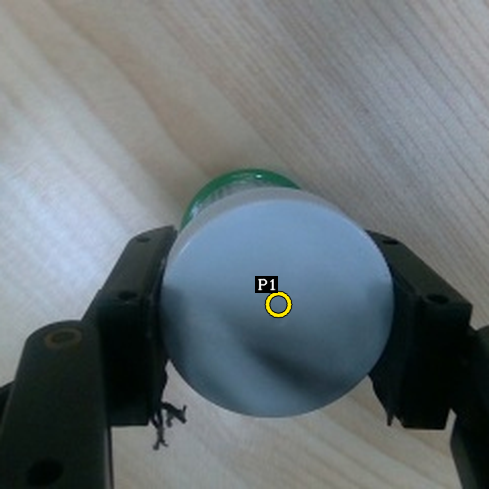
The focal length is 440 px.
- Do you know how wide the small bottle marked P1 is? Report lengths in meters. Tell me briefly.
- Something like 0.041 m.
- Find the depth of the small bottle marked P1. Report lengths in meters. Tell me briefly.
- 0.077 m, roughly.
